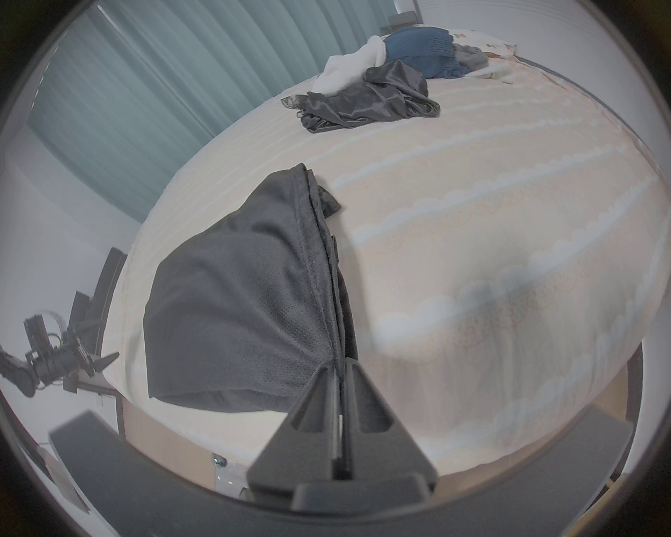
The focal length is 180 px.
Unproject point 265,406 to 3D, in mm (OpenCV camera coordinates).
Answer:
(-48, 95, 103)

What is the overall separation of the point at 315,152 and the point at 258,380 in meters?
0.274

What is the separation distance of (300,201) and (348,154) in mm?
107

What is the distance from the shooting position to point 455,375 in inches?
3.18

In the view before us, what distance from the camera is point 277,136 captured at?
33.4cm

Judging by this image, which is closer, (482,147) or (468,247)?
(468,247)

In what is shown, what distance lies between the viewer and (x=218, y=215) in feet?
0.878

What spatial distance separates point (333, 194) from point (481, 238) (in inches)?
5.39

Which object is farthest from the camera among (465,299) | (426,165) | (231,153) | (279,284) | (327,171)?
(231,153)

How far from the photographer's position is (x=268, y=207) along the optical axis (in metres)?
0.167

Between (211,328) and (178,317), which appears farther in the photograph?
(178,317)

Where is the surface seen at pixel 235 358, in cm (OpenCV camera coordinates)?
(-7.4, 6.6, 11.6)

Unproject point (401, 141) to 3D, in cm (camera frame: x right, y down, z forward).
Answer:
(7.7, -14.8, 17.8)

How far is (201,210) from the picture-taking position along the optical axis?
0.318 metres

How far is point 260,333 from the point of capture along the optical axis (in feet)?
0.382

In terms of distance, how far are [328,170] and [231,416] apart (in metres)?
0.267

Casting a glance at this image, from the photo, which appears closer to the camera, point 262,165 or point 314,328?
point 314,328

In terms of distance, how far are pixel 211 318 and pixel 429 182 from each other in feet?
0.741

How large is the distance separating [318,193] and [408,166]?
0.093 meters

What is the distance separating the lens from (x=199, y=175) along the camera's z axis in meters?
0.500

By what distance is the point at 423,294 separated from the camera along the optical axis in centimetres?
10.7

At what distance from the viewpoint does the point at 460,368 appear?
8.1 centimetres

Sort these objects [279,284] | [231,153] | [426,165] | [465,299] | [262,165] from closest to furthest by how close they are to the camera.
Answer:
[465,299]
[279,284]
[426,165]
[262,165]
[231,153]
